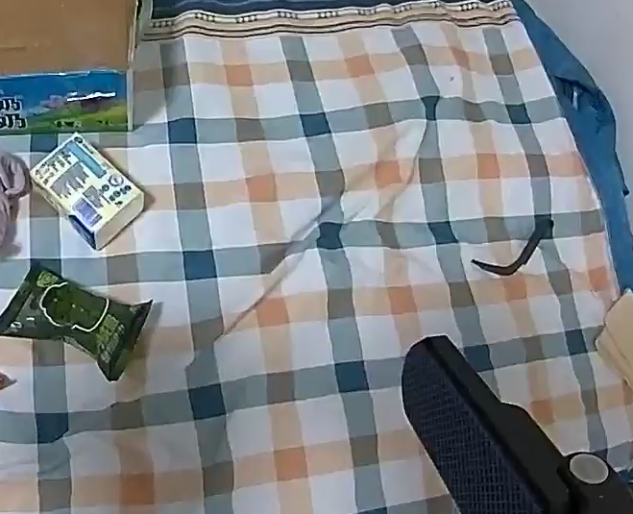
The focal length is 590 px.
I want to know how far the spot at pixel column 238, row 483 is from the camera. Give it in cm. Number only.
51.0
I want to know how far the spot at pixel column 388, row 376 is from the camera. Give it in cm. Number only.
59.3
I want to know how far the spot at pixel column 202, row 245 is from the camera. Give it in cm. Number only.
57.5
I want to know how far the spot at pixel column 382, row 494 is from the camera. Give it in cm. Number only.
54.6
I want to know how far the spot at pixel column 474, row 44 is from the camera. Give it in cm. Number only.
74.7
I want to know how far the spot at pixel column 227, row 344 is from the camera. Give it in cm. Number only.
54.9
